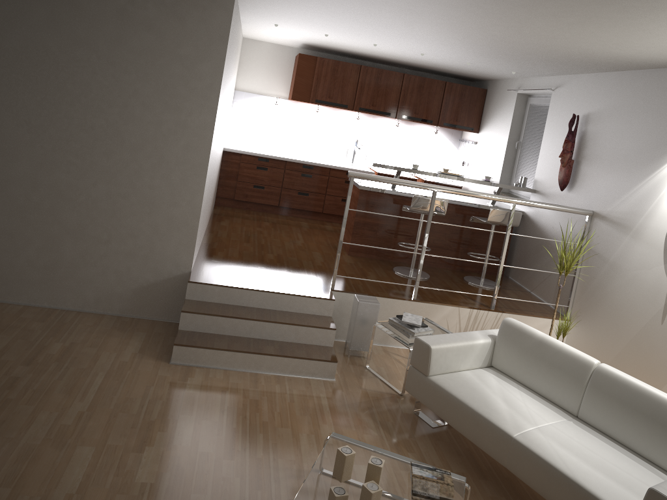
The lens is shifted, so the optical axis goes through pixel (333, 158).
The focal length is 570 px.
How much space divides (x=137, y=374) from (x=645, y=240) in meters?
3.95

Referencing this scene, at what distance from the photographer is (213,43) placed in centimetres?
462

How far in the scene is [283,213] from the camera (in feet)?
25.9

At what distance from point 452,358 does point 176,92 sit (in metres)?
2.90

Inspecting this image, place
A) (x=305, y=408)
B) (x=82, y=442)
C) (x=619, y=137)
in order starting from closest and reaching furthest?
(x=82, y=442) < (x=305, y=408) < (x=619, y=137)

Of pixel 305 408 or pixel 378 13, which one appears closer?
pixel 305 408

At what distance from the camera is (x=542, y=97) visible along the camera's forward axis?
22.5 feet

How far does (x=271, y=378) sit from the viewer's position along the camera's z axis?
13.5 ft

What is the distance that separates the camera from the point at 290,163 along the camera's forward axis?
25.6ft

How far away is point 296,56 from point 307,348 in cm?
481

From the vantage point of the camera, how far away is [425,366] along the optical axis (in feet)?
12.3

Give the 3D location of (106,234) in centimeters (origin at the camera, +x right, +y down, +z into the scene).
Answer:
(-185, 61, 466)

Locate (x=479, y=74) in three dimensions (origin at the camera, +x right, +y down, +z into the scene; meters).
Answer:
(1.92, -1.11, 7.54)

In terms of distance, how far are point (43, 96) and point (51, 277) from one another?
1.46 m

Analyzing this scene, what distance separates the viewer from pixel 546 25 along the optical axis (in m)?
3.86

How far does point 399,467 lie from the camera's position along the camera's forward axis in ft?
9.56

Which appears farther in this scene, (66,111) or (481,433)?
(66,111)

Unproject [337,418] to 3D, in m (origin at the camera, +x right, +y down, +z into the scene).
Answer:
(0.03, 1.71, 3.75)

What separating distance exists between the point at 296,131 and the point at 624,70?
4562 mm

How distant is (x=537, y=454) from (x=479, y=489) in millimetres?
461

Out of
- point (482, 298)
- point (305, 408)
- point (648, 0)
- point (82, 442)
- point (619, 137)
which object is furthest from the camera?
point (482, 298)

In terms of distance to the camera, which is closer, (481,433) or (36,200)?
(481,433)

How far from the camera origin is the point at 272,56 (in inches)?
325
